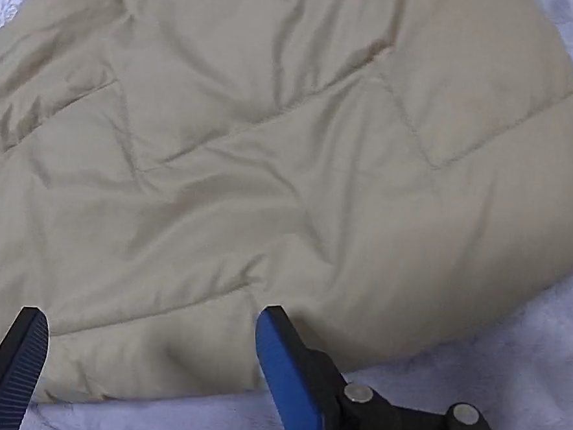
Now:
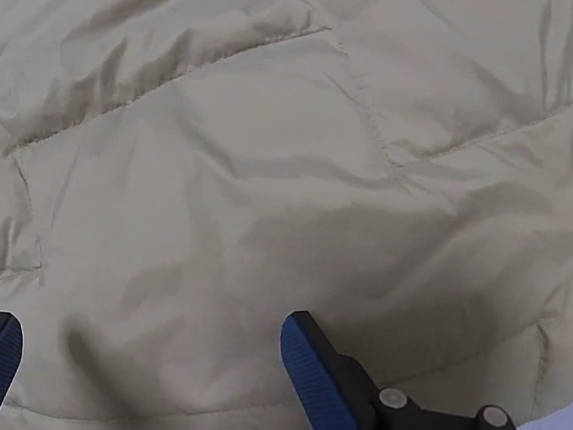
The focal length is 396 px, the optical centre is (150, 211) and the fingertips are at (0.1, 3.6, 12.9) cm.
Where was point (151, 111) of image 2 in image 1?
[20, 150]
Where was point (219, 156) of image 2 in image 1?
[43, 175]
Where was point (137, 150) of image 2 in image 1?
[10, 175]
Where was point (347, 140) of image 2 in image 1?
[109, 158]
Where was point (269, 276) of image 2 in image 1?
[65, 246]
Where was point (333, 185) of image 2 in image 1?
[92, 189]
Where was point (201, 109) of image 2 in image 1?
[43, 145]
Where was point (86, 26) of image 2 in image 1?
out of view
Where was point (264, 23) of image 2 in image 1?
[74, 86]
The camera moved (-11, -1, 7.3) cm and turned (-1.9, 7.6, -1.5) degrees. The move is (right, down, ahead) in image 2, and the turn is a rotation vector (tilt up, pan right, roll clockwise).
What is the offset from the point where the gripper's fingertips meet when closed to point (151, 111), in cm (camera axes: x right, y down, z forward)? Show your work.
Match in image 1: (20, 150)
Lens distortion: small
With the camera's turn undone = (20, 150) rotated by (1.9, -7.6, 1.5) degrees = (-40, 128)
Shift in x = -40 - 151 = -191 px
Pixels from centre = -40 - 150 = -190 px
Depth = (focal length * move right - pixels from centre * move ahead) / shift = (396 * (-11) - (-190) * 7.3) / (-191) = (-4356 - (-1387)) / (-191) = -2969 / (-191) = 15.5 cm
Right of the camera = (x - centre x) * depth / focal length = (151 - 150) * 15.5 / 396 = 0.0 cm
Down from the camera = (y - centre y) * depth / focal length = (111 - 211) * 15.5 / 396 = -3.9 cm
Offset = (right, down, depth) - fingertips = (0.0, -3.9, 15.5) - (0.1, 3.6, 12.9) = (-0.1, -7.5, 2.6) cm
If I closed now, would that point be between the fingertips? no
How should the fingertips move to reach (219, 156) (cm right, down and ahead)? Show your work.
Match in image 1: (43, 175)
Lens distortion: small
With the camera's turn undone = (43, 175) rotated by (1.9, -7.6, 1.5) degrees = (-15, 156)
Shift in x = -15 - 219 = -234 px
Pixels from centre = -15 - 150 = -165 px
Depth = (focal length * move right - pixels from centre * move ahead) / shift = (396 * (-11) - (-165) * 7.3) / (-234) = (-4356 - (-1204.5)) / (-234) = -3151.5 / (-234) = 13.5 cm
Right of the camera = (x - centre x) * depth / focal length = (219 - 150) * 13.5 / 396 = 2.4 cm
Down from the camera = (y - centre y) * depth / focal length = (156 - 211) * 13.5 / 396 = -1.9 cm
Offset = (right, down, depth) - fingertips = (2.4, -1.9, 13.5) - (0.1, 3.6, 12.9) = (2.3, -5.5, 0.6) cm
If I closed now, would that point be between the fingertips? no
